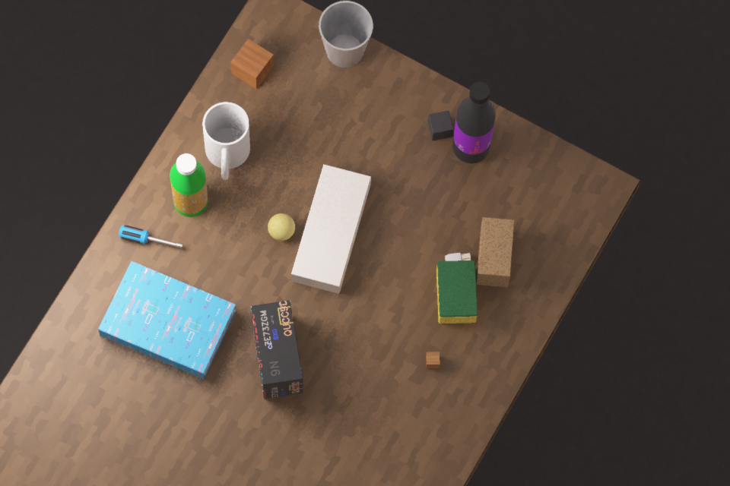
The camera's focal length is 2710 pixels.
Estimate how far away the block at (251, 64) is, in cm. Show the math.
True size: about 6.0 cm
Opposite edges: (242, 79), (262, 48)
Size in pixels = sqrt((262 - 242)^2 + (79 - 48)^2) = 37 px
Distance from the camera = focal length * true size / size in pixels = 2710 * 6.0 / 37 = 439.5 cm
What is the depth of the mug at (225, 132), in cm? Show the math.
True size: about 11.7 cm
Opposite edges: (224, 102), (228, 174)
Size in pixels = sqrt((228 - 224)^2 + (174 - 102)^2) = 72 px
Distance from the camera = focal length * true size / size in pixels = 2710 * 11.7 / 72 = 440.4 cm
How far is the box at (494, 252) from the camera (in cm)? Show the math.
True size: about 10.6 cm
Opposite edges: (492, 286), (497, 218)
Size in pixels = sqrt((497 - 492)^2 + (286 - 218)^2) = 68 px
Distance from the camera = focal length * true size / size in pixels = 2710 * 10.6 / 68 = 422.4 cm
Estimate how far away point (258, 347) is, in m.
4.13
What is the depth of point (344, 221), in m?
4.25
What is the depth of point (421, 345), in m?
4.22
